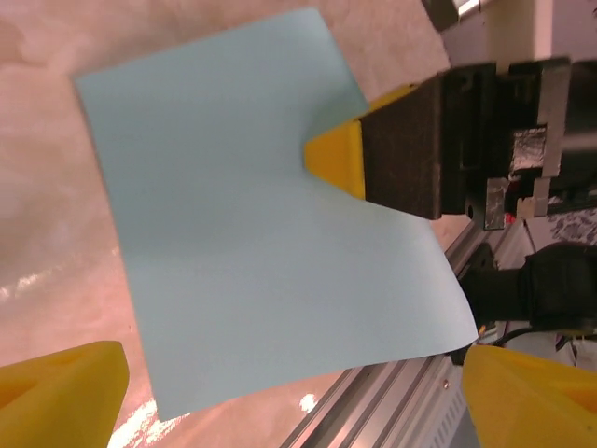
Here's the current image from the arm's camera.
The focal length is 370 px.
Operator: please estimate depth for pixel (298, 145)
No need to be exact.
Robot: about 8 inches
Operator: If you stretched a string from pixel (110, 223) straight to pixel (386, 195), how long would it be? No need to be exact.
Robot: about 6 inches
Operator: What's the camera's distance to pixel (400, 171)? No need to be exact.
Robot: about 6 inches
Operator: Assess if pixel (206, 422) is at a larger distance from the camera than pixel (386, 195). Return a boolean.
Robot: true
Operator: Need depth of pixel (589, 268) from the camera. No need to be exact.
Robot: about 14 inches
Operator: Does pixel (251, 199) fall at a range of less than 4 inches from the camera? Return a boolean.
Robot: false
